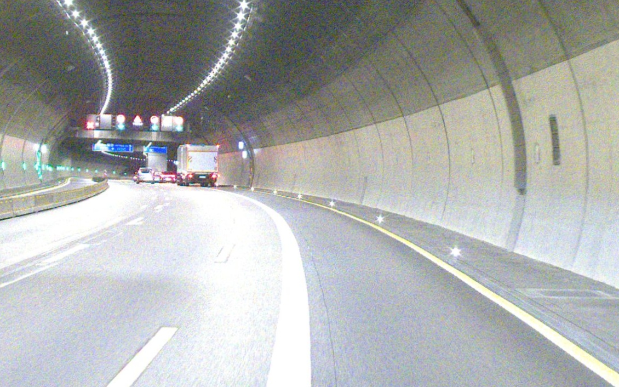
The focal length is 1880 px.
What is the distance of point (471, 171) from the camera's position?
45.1 metres

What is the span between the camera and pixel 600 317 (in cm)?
1756

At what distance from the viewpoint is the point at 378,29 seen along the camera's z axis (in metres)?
52.5

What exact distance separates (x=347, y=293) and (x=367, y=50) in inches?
1522

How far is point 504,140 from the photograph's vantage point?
38.2 metres

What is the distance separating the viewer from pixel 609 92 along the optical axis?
987 inches

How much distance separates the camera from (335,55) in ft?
231

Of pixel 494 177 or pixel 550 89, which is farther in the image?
pixel 494 177

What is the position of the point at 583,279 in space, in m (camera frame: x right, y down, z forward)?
(3.39, 1.06, 23.18)

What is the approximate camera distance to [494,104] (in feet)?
127

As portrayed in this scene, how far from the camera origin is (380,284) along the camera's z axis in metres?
23.2

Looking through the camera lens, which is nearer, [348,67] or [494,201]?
[494,201]

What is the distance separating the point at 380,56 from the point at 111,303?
125ft

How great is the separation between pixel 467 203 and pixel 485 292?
2335cm

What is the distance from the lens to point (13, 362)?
14.2 m

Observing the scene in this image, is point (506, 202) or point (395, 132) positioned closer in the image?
point (506, 202)

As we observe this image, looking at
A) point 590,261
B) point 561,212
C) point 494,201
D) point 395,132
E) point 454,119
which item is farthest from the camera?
point 395,132

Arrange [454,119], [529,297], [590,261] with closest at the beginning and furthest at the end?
1. [529,297]
2. [590,261]
3. [454,119]

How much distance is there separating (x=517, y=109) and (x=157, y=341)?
66.7ft

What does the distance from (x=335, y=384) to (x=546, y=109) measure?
62.9 feet

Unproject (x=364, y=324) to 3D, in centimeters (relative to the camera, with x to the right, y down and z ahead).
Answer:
(51, 122, 1758)

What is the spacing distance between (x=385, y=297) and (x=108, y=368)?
7.28 m

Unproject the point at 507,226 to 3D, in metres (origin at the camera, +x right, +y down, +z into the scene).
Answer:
(3.87, 0.64, 36.60)
